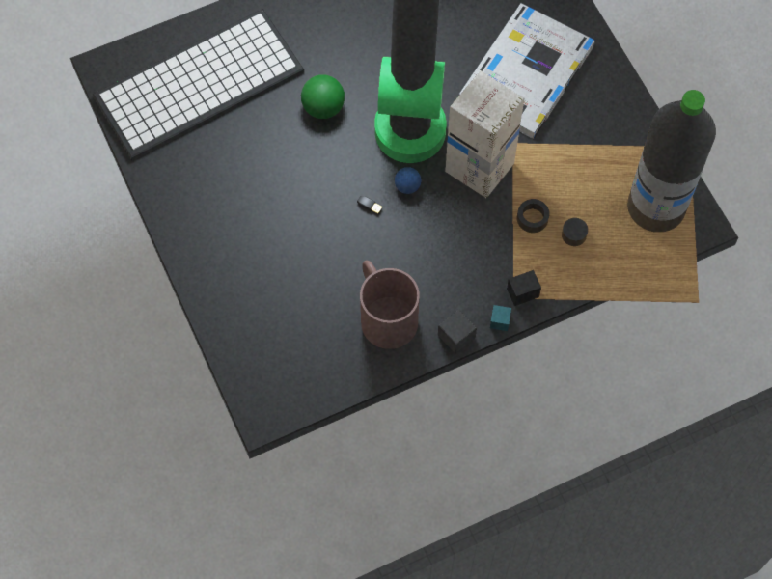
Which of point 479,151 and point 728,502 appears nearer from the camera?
point 728,502

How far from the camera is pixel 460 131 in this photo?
2237mm

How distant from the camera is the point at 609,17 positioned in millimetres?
3370

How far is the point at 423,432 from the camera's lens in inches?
118.01

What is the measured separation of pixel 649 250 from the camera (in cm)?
232.3

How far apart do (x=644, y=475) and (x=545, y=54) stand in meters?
0.940

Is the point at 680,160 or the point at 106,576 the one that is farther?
the point at 106,576

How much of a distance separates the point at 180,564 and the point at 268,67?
0.987 meters

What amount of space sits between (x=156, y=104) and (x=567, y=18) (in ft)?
2.160

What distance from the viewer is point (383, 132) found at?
2363 millimetres

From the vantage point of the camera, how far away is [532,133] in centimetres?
239.0

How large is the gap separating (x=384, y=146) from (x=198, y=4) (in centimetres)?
116.7

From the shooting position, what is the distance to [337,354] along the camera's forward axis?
2258 millimetres

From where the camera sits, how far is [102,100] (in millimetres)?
2410

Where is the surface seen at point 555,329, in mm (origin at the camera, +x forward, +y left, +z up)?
(3082, -332, -78)

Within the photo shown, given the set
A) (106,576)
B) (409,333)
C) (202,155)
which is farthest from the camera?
(106,576)

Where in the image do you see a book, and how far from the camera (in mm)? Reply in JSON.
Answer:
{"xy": [536, 63], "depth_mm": 2428}

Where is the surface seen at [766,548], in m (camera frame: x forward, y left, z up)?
(2.656, -0.642, -0.437)

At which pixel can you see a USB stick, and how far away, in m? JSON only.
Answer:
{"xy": [369, 204], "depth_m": 2.342}
